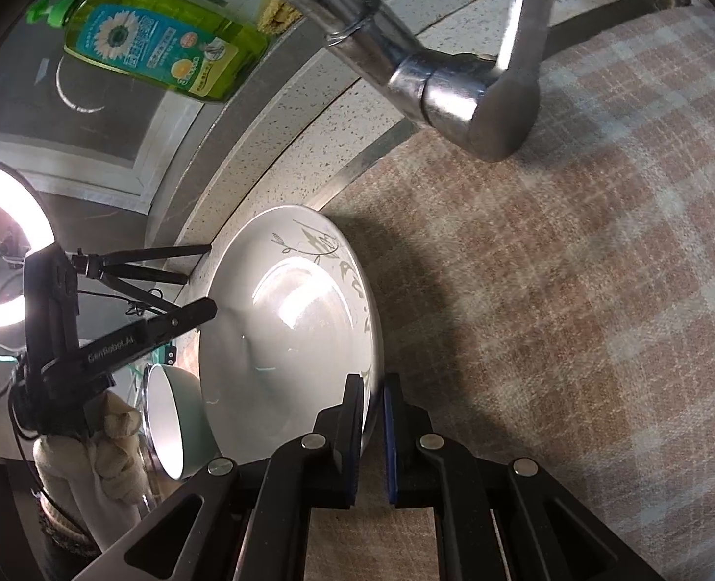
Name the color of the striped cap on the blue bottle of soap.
The bottle is green, with a plain green cap.
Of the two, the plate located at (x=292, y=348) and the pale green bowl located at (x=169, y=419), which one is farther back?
The pale green bowl
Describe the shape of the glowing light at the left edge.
Ring-shaped
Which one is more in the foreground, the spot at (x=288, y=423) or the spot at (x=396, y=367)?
The spot at (x=396, y=367)
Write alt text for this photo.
A black gripper holds the rim of a white dish over a plaid cloth, near a metal faucet and a bottle of green liquid.
